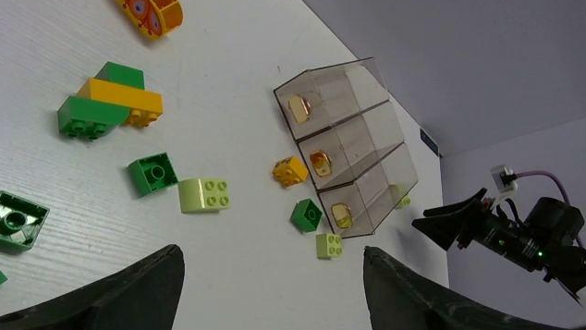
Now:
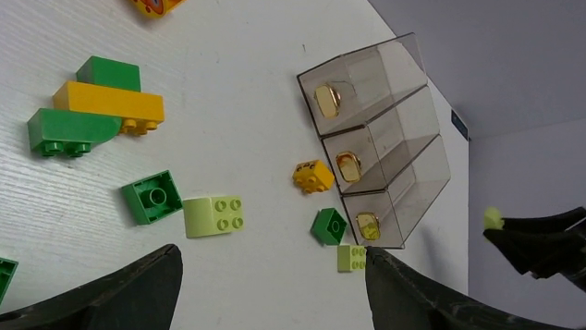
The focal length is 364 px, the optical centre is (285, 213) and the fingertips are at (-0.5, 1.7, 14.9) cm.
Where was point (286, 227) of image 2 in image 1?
[268, 213]
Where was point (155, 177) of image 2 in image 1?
[156, 157]
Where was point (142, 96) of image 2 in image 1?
[146, 93]
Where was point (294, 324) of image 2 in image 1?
[278, 299]
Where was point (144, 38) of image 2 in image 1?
[146, 55]
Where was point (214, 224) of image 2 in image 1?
[204, 199]
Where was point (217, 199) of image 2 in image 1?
[206, 179]
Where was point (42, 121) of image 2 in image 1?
[70, 105]
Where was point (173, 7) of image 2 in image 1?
[169, 31]
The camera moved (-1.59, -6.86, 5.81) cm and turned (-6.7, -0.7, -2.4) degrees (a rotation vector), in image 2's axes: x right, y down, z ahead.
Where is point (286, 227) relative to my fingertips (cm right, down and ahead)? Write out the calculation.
Match in image 1: (268, 213)
Lens distortion: small
With the camera's turn undone = (268, 213) rotated by (6.7, 0.7, 2.4) degrees = (273, 170)
Parallax in y = 170 - 227 = -57 px
Pixels from centre = 170 - 213 = -43 px
Depth = (focal length * move down - pixels from centre * move ahead) / parallax = (364 * (-6.86) - (-43) * 5.81) / (-57) = (-2497.04 - (-249.83)) / (-57) = -2247.21 / (-57) = 39.4 cm
Right of the camera = (x - centre x) * depth / focal length = (286 - 285) * 39.4 / 364 = 0.1 cm
Down from the camera = (y - centre y) * depth / focal length = (227 - 213) * 39.4 / 364 = 1.5 cm
Offset = (right, down, depth) - fingertips = (0.1, 1.5, 39.4) - (-0.5, 1.7, 14.9) = (0.6, -0.2, 24.5) cm
Is that point where the fingertips would close? no
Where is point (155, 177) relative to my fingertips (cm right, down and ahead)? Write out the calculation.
Match in image 1: (156, 157)
Lens distortion: small
With the camera's turn undone = (156, 157) rotated by (6.7, 0.7, 2.4) degrees = (161, 107)
Parallax in y = 107 - 177 = -70 px
Pixels from centre = 107 - 213 = -106 px
Depth = (focal length * move down - pixels from centre * move ahead) / parallax = (364 * (-6.86) - (-106) * 5.81) / (-70) = (-2497.04 - (-615.86)) / (-70) = -1881.18 / (-70) = 26.9 cm
Right of the camera = (x - centre x) * depth / focal length = (155 - 285) * 26.9 / 364 = -9.6 cm
Down from the camera = (y - centre y) * depth / focal length = (177 - 213) * 26.9 / 364 = -2.7 cm
Offset = (right, down, depth) - fingertips = (-9.6, -2.7, 26.9) - (-0.5, 1.7, 14.9) = (-9.1, -4.4, 12.0) cm
Is that point where the fingertips would close? no
